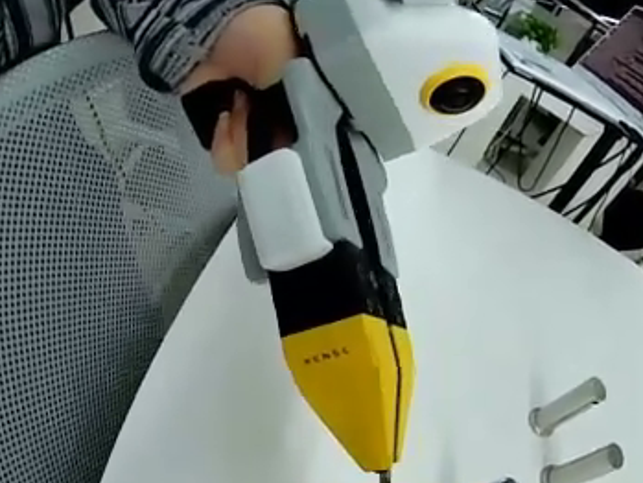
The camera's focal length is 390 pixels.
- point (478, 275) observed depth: 13.6 in
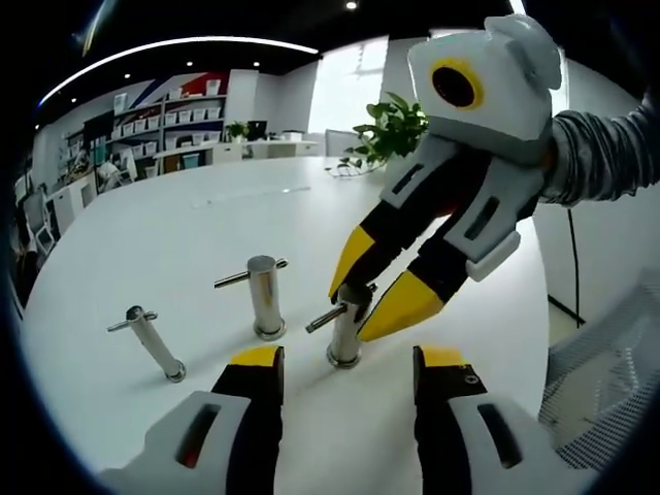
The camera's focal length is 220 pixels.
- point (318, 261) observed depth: 10.2 in
